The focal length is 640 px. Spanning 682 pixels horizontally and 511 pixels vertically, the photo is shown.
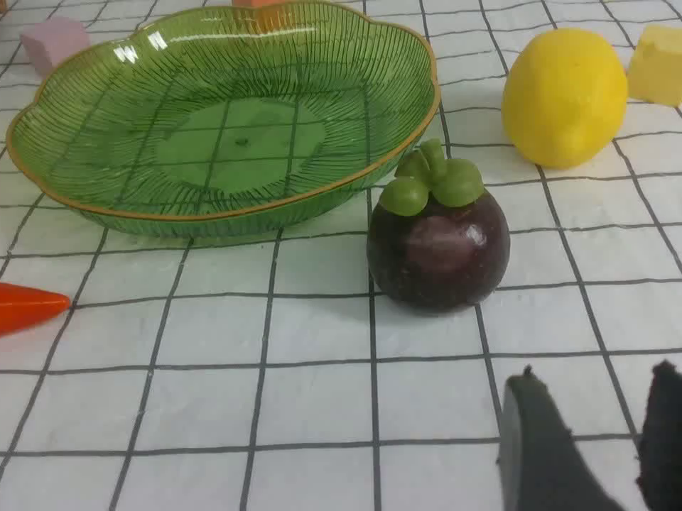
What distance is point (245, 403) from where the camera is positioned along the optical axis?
261 mm

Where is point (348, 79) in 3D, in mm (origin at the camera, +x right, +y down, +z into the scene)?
(5, -122, 446)

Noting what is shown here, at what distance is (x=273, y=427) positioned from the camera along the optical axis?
0.824 ft

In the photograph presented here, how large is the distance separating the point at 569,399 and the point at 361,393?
0.265 ft

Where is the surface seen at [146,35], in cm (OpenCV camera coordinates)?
(-13.6, -15.4, 45.6)

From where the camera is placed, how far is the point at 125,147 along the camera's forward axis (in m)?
0.41

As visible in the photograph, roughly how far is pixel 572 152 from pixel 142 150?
25.6 cm

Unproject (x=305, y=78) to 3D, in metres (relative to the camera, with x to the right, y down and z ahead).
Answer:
(-0.025, -0.125, 0.457)

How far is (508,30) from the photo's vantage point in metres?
0.48

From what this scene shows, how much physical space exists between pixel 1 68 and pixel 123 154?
0.644 feet

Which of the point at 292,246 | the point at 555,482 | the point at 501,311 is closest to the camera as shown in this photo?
the point at 555,482

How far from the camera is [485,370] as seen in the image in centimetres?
26.2

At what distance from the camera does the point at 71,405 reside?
10.53 inches

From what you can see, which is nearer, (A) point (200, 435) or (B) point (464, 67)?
(A) point (200, 435)

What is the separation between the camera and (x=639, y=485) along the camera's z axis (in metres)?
0.21

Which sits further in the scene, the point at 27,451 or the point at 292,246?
the point at 292,246

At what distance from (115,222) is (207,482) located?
139 mm

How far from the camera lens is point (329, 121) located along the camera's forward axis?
16.40 inches

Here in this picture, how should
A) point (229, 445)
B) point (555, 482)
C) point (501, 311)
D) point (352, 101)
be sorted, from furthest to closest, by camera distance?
point (352, 101), point (501, 311), point (229, 445), point (555, 482)

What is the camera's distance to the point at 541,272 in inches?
11.77

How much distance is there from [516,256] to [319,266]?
9.5cm

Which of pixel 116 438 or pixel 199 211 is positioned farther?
pixel 199 211

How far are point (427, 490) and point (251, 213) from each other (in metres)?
0.14
